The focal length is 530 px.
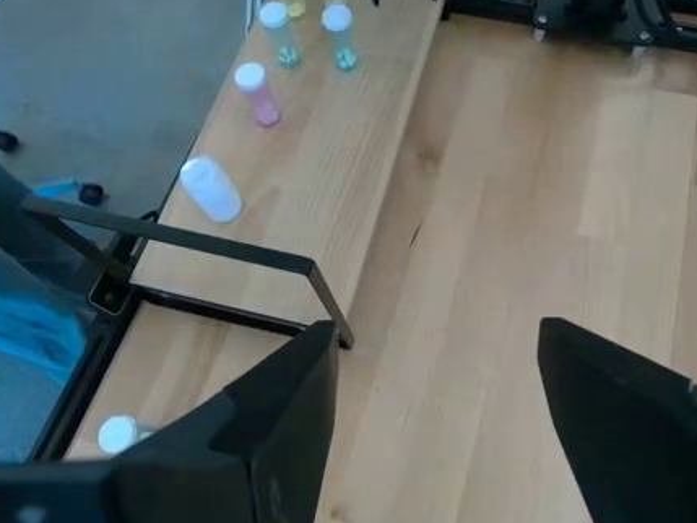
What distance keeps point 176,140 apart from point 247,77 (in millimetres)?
1336

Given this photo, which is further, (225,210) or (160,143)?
(160,143)

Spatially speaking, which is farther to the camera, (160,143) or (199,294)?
(160,143)

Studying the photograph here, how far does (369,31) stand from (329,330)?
52.2 cm

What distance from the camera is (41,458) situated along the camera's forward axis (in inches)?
18.53

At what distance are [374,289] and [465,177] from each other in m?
0.15

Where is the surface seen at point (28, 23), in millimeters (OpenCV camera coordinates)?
(-1197, -896, 2041)

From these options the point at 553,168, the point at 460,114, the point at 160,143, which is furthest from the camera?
the point at 160,143

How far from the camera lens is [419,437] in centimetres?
42.9

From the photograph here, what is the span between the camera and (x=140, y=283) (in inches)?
18.64

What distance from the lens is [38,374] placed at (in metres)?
1.47

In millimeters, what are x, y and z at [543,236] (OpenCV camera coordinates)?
(184, -24, 478)

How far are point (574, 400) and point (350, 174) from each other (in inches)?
16.16

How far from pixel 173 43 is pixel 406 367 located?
1798mm

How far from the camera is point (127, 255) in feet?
1.66

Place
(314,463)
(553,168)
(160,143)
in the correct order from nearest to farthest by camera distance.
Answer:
(314,463) → (553,168) → (160,143)

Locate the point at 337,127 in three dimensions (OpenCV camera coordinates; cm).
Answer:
(-1.0, -13.0, 50.8)

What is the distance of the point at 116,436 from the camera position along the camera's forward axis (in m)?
0.41

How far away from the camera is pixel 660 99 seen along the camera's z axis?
515 millimetres

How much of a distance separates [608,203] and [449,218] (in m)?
0.15

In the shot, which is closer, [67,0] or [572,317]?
[572,317]

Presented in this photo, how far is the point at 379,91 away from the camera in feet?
1.70

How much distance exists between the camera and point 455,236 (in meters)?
0.49
